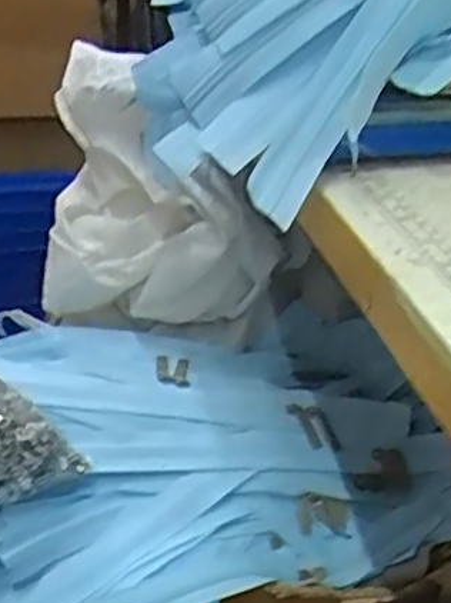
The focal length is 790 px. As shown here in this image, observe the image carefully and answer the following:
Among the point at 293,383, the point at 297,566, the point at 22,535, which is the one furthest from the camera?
the point at 293,383

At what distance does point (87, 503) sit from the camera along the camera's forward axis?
57.2 cm

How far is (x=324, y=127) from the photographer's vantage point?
469 millimetres

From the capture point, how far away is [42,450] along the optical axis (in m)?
0.544

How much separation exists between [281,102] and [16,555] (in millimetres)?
332

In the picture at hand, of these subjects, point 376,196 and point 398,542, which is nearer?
point 376,196

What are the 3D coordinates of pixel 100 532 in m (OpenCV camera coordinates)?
(-0.091, 0.167, 0.565)

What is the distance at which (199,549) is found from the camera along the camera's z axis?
0.565m

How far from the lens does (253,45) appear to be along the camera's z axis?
48.1cm

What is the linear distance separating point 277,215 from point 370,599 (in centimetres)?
28.7

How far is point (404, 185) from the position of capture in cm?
47.1

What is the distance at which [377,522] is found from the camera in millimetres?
612

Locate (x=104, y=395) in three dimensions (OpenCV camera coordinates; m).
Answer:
(-0.093, 0.074, 0.625)

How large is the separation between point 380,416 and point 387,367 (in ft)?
0.136

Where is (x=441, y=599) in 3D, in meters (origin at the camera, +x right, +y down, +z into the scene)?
(0.157, 0.216, 0.542)

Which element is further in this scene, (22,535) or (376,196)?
(22,535)

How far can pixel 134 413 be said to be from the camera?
61.1cm

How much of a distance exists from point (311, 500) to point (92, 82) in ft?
1.155

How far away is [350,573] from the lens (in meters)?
0.595

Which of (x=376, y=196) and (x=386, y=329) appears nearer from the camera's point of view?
(x=386, y=329)

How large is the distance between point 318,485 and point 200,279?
183 millimetres

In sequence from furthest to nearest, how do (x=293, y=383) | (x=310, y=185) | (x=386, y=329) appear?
(x=293, y=383), (x=310, y=185), (x=386, y=329)

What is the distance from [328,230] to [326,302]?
0.706 ft
